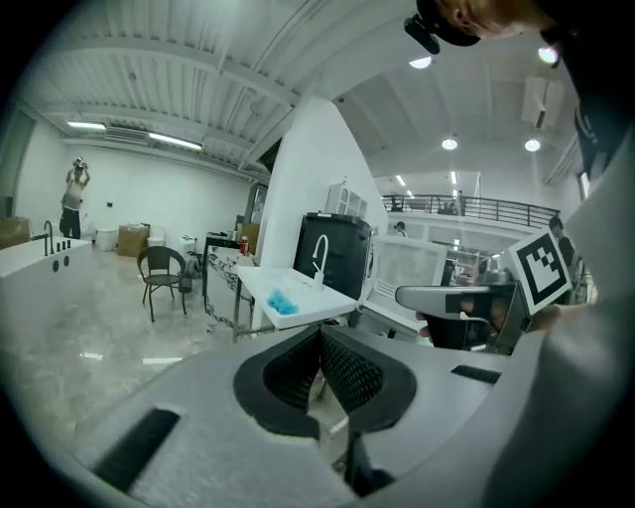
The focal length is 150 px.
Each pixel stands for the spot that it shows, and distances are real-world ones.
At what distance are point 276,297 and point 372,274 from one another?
717 millimetres

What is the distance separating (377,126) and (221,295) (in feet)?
21.790

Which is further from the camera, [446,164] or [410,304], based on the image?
[446,164]

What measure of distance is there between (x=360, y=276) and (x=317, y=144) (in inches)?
57.50

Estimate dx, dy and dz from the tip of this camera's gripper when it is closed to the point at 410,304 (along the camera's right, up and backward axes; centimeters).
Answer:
(9.2, -0.3, -3.4)

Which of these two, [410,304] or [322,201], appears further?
[322,201]

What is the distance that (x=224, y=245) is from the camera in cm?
190.7

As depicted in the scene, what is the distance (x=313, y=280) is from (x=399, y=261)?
59.8 centimetres

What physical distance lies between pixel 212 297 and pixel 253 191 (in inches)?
93.39

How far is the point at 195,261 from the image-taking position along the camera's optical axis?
232.0cm

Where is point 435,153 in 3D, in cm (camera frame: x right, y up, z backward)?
(436.2, 369.4, -415.4)

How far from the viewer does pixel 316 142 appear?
1.433m

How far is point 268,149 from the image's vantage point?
8.322ft

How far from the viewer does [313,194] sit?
7.836 ft

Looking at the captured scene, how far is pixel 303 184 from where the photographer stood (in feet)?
4.508

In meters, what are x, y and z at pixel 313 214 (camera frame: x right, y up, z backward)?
(-0.041, 0.323, -1.272)

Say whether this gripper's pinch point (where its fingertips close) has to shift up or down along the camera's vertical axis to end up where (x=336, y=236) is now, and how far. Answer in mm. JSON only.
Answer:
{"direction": "up", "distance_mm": 182}

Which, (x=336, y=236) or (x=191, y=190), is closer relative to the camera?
(x=336, y=236)

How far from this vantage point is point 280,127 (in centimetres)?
186.5

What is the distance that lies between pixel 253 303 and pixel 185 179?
13.285 feet

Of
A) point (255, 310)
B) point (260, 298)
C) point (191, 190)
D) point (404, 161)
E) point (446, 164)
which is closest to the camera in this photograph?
point (260, 298)

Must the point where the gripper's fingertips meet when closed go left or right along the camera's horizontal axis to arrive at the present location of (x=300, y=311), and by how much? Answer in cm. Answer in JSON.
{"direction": "left", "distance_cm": 7.9}

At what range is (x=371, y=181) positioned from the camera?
11.768 feet

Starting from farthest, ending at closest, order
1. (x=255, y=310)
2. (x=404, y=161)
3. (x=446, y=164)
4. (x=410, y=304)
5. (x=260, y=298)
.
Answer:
(x=404, y=161)
(x=446, y=164)
(x=255, y=310)
(x=260, y=298)
(x=410, y=304)

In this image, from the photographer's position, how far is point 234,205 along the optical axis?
13.337 ft

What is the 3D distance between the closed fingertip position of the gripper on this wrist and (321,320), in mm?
590

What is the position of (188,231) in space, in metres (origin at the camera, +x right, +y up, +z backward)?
(-3.497, 0.557, -3.306)
